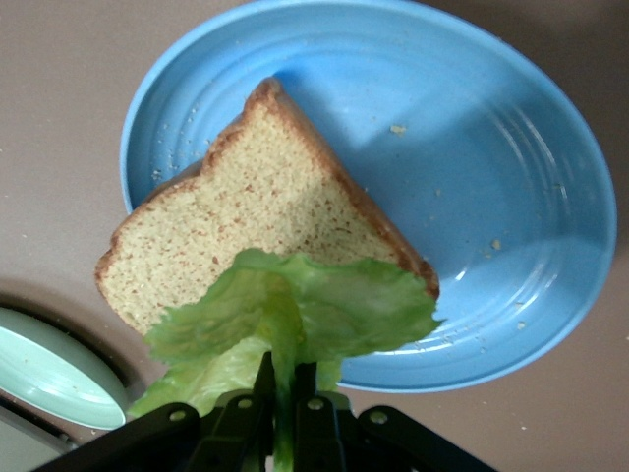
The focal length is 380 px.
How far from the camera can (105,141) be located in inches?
7.54

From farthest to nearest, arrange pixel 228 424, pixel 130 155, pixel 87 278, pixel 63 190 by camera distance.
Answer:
1. pixel 87 278
2. pixel 63 190
3. pixel 130 155
4. pixel 228 424

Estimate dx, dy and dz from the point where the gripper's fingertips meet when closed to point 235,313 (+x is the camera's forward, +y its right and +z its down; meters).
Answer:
(-0.021, -0.020, -0.032)

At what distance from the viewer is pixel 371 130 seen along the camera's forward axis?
0.465ft

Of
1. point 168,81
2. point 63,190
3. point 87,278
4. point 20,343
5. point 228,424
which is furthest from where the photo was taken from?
point 20,343

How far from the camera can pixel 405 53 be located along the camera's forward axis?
11.6cm

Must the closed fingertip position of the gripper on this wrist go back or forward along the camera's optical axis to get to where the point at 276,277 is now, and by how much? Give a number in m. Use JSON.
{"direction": "back", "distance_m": 0.026}

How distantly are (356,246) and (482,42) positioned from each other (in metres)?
0.08

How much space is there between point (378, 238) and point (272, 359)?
6.1cm

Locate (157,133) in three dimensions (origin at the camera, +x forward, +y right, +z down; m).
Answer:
(0.153, -0.065, -0.042)

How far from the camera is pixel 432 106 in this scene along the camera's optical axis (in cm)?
12.9

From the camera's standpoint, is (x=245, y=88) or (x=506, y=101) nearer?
(x=506, y=101)

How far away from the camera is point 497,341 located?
0.17 metres

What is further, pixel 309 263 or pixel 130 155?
pixel 130 155

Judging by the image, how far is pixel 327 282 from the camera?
0.14m

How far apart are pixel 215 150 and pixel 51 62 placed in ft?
0.33

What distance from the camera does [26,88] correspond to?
185mm

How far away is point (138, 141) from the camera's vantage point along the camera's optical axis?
0.15m

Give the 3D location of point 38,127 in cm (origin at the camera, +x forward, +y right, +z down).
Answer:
(19.9, -14.7, -5.8)

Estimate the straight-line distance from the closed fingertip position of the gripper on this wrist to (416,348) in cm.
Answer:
7.0

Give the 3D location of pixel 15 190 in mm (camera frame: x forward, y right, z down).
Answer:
(238, -191, -30)

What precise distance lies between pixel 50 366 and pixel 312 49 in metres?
0.44

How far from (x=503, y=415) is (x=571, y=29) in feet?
0.74

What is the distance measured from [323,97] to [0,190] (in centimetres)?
23.1

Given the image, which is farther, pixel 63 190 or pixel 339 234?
pixel 63 190

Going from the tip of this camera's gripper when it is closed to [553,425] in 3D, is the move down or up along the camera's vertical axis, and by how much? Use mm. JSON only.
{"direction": "down", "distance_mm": 57}

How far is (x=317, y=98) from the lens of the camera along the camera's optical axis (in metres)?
0.14
